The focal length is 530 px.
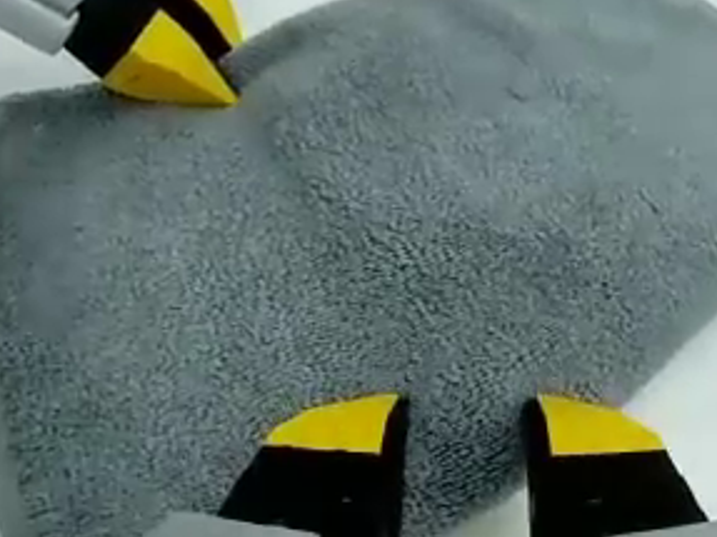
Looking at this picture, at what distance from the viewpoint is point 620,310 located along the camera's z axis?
0.133 meters

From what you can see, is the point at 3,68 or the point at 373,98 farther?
the point at 3,68

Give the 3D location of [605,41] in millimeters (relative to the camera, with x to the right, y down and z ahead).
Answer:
(100, -91, 184)

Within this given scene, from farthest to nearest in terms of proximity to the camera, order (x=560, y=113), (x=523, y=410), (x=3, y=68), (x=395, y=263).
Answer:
(x=3, y=68), (x=560, y=113), (x=395, y=263), (x=523, y=410)

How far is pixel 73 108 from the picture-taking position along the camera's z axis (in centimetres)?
17.7

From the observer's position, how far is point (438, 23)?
194 millimetres

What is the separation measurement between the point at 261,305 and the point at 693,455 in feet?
0.427

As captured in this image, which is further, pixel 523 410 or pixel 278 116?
pixel 278 116

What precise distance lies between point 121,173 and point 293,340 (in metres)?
0.085

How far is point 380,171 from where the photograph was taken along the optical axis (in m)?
0.160

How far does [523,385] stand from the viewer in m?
0.126

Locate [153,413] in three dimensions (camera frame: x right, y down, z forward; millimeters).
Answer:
(-55, 40, 129)

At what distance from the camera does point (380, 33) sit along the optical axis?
19.1cm

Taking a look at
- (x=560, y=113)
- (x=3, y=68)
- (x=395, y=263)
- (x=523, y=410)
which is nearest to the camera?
(x=523, y=410)

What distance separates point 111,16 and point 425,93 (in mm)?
112

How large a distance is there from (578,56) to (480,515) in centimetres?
16.7

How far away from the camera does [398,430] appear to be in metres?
0.108

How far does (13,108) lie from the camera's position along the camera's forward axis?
0.179 m

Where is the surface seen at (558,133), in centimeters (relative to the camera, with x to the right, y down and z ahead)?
(6.6, -4.4, 16.2)

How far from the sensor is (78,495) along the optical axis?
0.117 metres

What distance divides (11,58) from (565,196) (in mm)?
266

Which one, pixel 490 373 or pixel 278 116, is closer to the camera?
pixel 490 373
